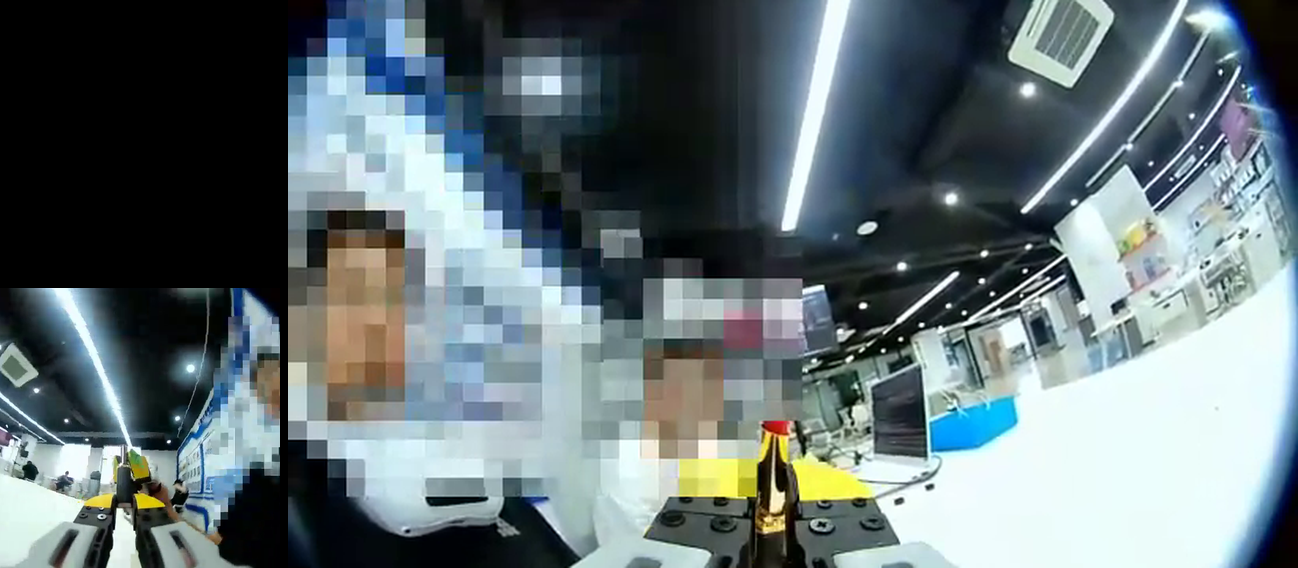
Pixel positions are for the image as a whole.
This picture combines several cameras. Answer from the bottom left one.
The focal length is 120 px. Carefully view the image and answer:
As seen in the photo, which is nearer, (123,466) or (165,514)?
(165,514)

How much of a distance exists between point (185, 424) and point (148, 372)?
2009mm

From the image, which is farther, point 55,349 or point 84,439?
point 84,439

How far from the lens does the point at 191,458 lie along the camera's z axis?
9.997ft

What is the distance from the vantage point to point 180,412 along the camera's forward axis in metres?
3.161

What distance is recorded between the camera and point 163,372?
217.2 cm

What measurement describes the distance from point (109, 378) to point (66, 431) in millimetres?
3132

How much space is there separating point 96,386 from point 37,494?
2.413 metres

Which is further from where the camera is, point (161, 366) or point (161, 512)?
point (161, 366)

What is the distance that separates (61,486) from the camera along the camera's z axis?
10.083 ft

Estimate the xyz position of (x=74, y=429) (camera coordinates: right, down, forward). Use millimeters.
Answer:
(-2380, 31, 4082)

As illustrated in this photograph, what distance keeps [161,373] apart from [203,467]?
2.031 metres

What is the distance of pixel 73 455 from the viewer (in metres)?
4.707

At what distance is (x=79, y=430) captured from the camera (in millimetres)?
4145

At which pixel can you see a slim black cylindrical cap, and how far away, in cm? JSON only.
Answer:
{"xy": [124, 483], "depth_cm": 11.4}

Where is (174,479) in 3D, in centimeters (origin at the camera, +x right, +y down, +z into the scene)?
(127.8, 180.5, 406.5)

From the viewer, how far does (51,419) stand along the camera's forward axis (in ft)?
11.134

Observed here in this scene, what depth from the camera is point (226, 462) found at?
1469 mm
